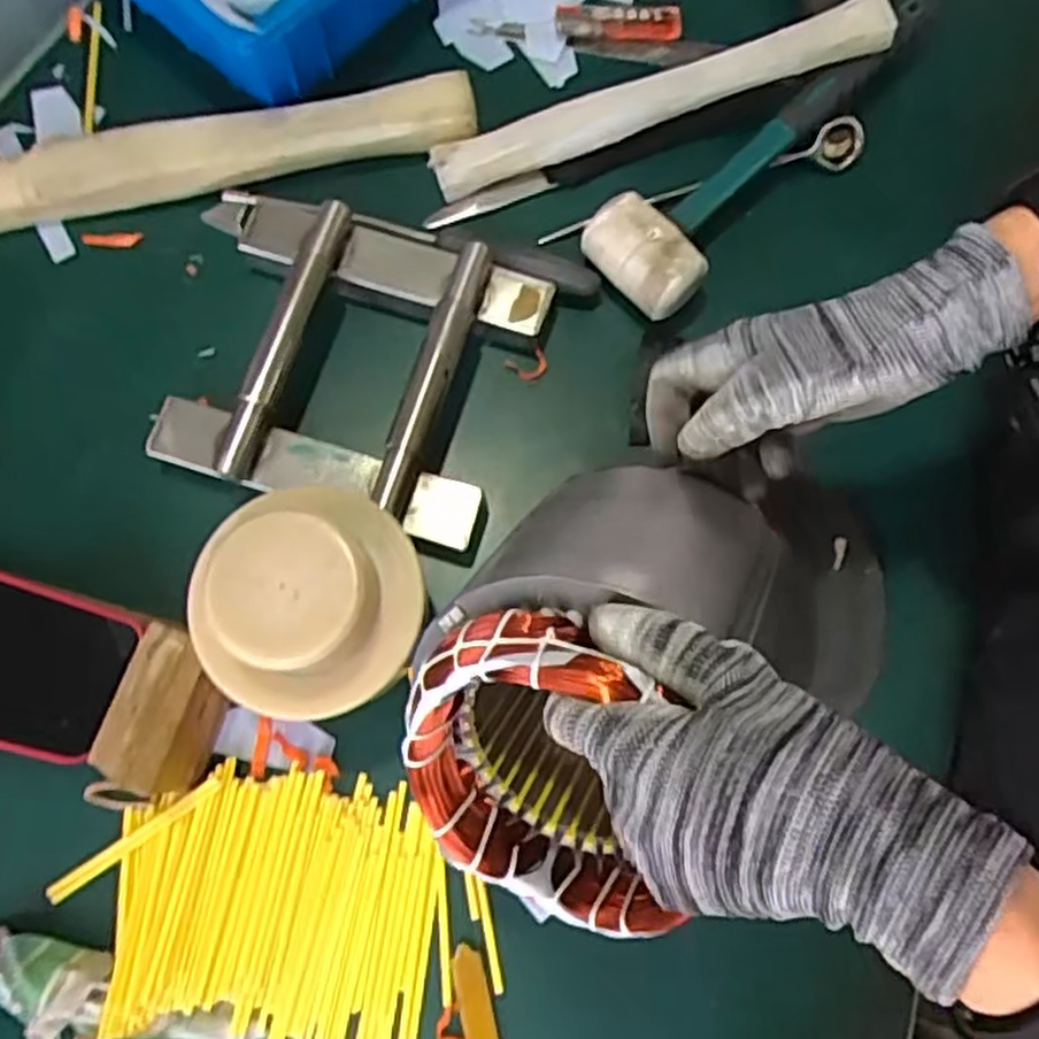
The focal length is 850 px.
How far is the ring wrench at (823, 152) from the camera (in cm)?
55.3
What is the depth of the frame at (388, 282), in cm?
50.6
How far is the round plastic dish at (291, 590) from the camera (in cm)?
39.5
